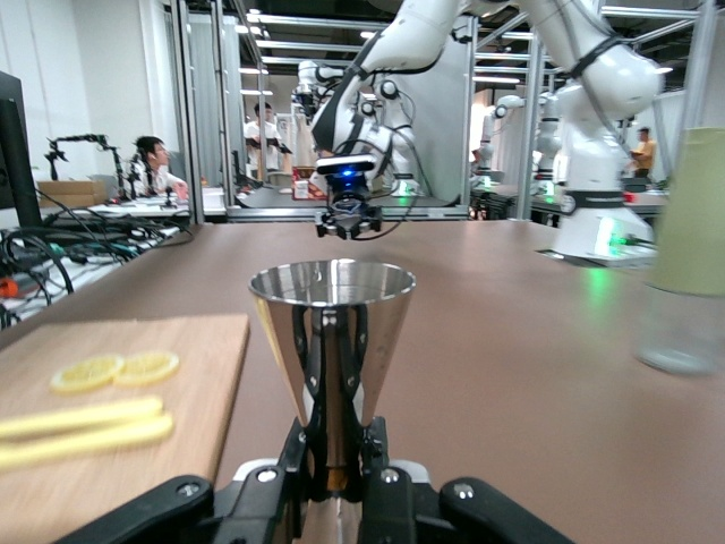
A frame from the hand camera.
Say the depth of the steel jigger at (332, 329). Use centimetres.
11.0 centimetres from the camera.

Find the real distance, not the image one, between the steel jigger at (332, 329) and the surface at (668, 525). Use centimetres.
Close to 26.6 centimetres.

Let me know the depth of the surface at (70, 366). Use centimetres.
Roughly 39.8 centimetres from the viewpoint.

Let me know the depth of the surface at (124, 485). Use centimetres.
That's 25.4 centimetres.

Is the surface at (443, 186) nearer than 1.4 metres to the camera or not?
No

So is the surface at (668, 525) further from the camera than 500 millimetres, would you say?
No

